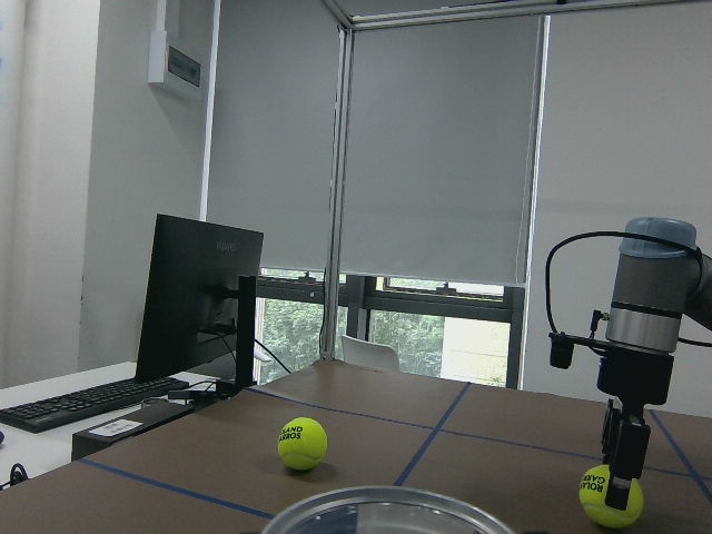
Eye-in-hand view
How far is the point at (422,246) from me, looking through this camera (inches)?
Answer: 99.0
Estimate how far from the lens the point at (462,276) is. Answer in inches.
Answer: 97.1
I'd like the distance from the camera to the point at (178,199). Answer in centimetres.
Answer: 260.3
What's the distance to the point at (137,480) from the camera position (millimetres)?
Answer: 636
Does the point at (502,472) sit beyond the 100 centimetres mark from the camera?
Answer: No.
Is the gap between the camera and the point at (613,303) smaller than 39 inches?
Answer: Yes.
